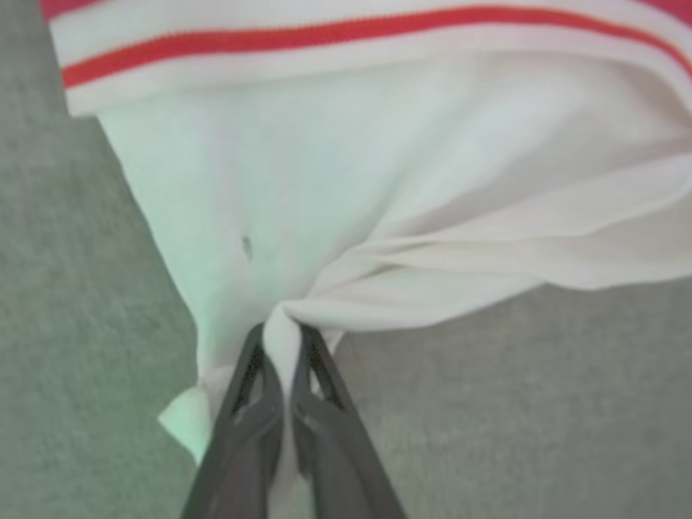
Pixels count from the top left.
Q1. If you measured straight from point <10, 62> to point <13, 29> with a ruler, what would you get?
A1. 0.7 cm

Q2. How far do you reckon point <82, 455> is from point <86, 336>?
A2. 3.3 cm

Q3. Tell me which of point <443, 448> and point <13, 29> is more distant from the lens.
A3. point <443, 448>

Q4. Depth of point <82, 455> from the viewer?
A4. 11.9 cm

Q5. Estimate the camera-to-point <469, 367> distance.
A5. 12.9 cm

